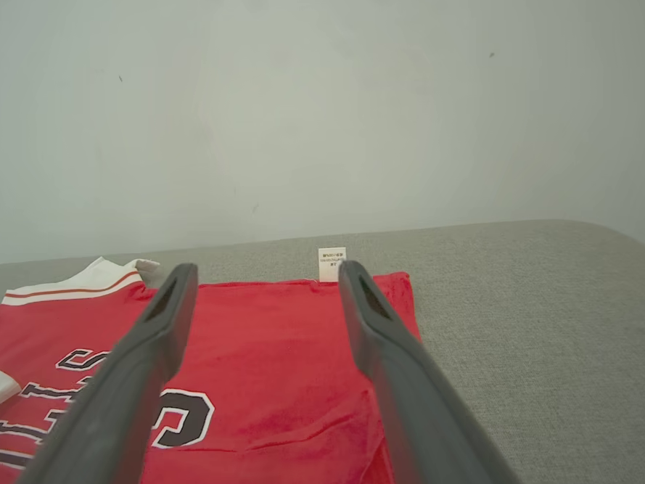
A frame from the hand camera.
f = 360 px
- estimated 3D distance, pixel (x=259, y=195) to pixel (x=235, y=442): 47 cm.
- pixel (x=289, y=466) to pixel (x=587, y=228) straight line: 47 cm.
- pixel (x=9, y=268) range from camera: 47 cm.
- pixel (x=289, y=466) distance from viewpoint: 18 cm.
